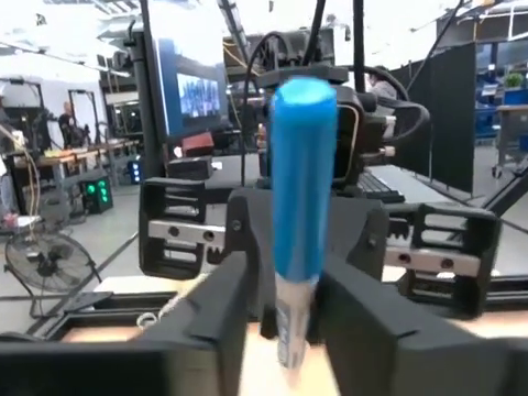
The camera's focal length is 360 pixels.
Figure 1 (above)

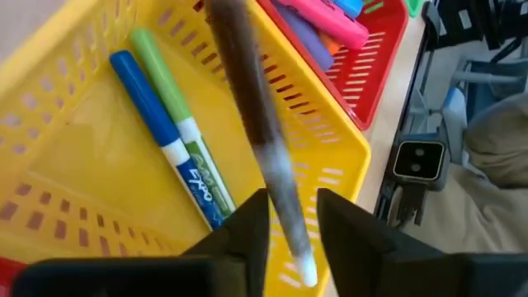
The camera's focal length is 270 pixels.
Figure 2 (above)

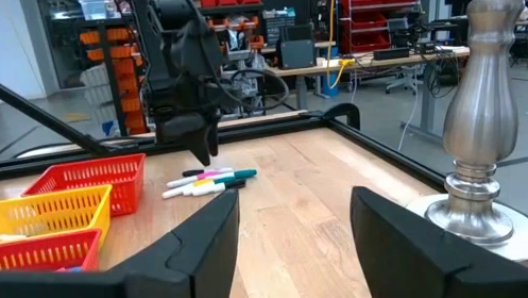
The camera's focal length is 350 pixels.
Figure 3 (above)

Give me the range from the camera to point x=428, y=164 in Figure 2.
0.27 m
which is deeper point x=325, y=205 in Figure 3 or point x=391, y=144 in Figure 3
Point x=391, y=144 in Figure 3
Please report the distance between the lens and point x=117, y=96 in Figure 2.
0.13 m
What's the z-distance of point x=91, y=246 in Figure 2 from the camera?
0.11 m
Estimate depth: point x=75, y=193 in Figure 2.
0.12 m
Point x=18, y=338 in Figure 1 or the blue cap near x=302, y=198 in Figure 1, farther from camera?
Point x=18, y=338 in Figure 1
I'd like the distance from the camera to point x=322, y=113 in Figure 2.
0.15 m
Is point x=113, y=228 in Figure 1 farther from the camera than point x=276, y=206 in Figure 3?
Yes
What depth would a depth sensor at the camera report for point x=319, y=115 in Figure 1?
0.06 m
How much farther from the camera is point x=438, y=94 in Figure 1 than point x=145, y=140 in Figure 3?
3.26 m
